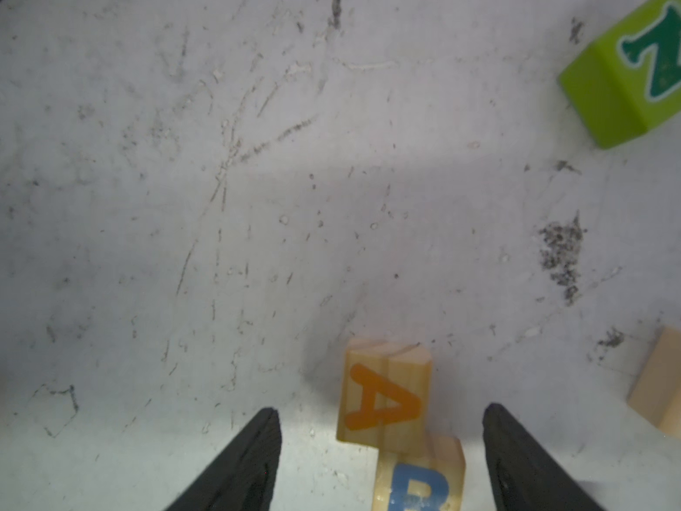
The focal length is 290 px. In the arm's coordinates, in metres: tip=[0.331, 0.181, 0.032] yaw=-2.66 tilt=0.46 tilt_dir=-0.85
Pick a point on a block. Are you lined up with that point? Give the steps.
Block: pixel (660, 59)
Going straight down, the gripper lands at: (380, 417)
Offset right in the picture ≈ 0.078 m
Offset up in the picture ≈ 0.101 m
Picture right, in the arm's axes = (cos(yaw), sin(yaw)) = (cos(-2.66), sin(-2.66)) = (-0.886, -0.463)
Picture up, in the arm's axes = (-sin(yaw), cos(yaw)) = (0.463, -0.886)
Move = offset right × picture right + offset up × picture up = 0.078 × (-0.886, -0.463) + 0.101 × (0.463, -0.886) = (-0.022, -0.126) m
Target = tip + move = (0.331, 0.181) + (-0.022, -0.126) = (0.309, 0.055) m
Distance to move = √((-0.022)² + (-0.126)²) = 0.128 m
Lined up (within 0.02 m)? 0.128 ≥ 0.02, so no
